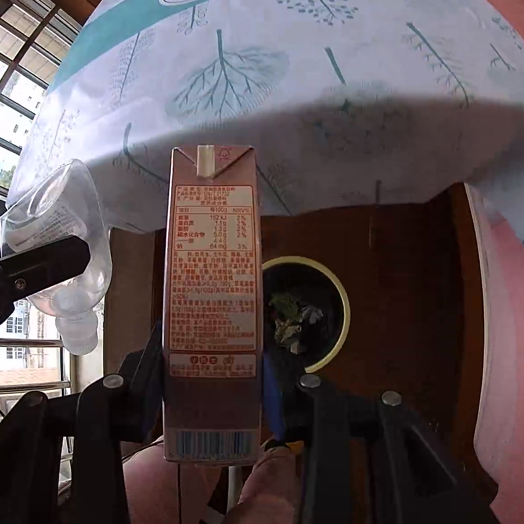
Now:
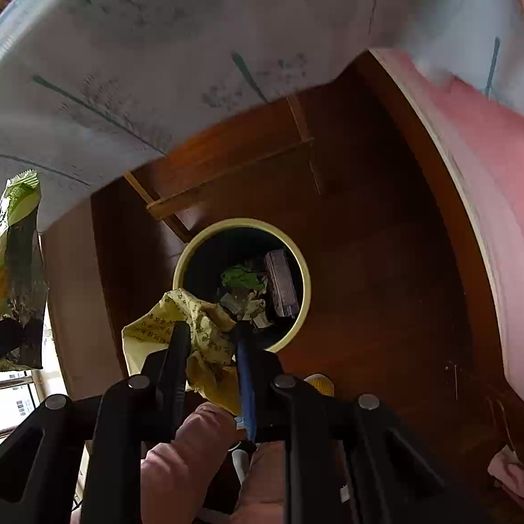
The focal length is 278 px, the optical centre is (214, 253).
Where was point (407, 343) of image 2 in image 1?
[407, 393]
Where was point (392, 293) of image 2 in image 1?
[406, 348]
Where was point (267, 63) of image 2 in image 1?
[394, 187]
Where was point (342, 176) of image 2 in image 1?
[392, 235]
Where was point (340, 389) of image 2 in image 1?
hidden
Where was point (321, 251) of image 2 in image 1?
[357, 296]
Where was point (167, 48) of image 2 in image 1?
[343, 166]
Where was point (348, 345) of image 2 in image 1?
[358, 383]
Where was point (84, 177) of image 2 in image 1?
hidden
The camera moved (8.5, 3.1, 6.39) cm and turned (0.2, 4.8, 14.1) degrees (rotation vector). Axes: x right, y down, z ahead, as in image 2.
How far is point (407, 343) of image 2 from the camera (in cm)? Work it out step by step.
In image 1: (407, 393)
Lens distortion: too large to triangulate
Depth ~ 50.0 cm
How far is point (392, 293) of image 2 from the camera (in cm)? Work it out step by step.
In image 1: (406, 348)
Lens distortion: too large to triangulate
Depth ~ 52.9 cm
